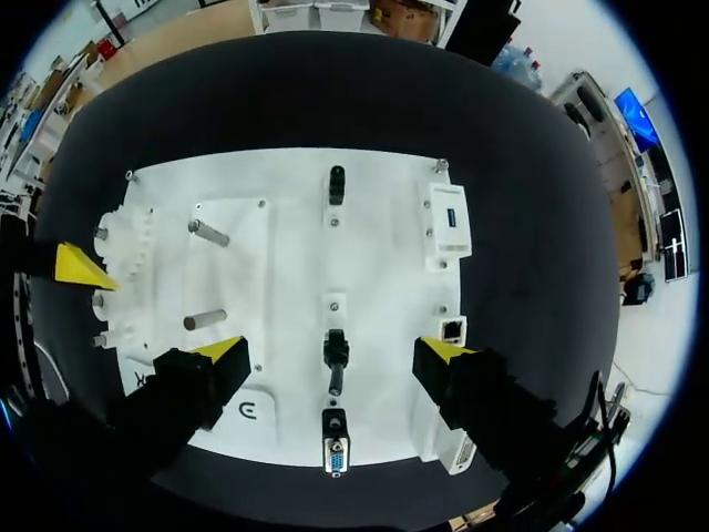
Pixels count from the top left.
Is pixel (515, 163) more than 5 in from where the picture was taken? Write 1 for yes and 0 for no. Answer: 1
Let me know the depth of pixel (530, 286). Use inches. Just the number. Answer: 6.4
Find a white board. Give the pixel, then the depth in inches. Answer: (278, 255), 5.8 in
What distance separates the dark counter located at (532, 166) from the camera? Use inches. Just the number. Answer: 7.0
